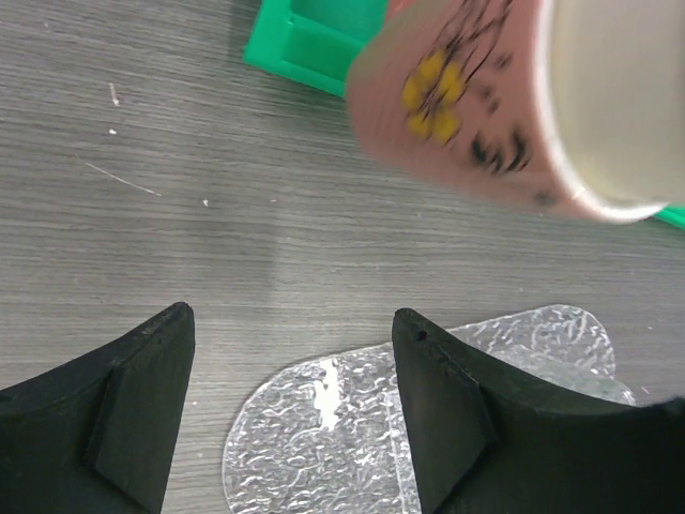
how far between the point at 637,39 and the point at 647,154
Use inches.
0.8 in
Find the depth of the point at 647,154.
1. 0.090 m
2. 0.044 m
1
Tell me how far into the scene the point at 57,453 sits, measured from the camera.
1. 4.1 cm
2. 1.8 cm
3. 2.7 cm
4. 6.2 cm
4
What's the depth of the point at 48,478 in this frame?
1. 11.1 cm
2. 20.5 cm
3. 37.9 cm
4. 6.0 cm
4
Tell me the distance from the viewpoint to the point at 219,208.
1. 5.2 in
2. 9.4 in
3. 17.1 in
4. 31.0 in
2
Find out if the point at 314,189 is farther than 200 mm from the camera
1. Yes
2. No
1
